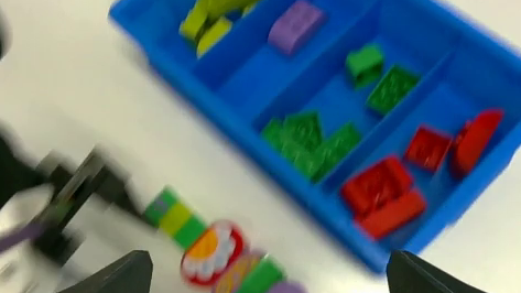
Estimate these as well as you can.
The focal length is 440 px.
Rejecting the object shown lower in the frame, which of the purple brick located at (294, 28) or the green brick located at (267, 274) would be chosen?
The purple brick.
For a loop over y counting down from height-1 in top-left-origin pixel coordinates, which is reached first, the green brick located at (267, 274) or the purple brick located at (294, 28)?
The green brick.
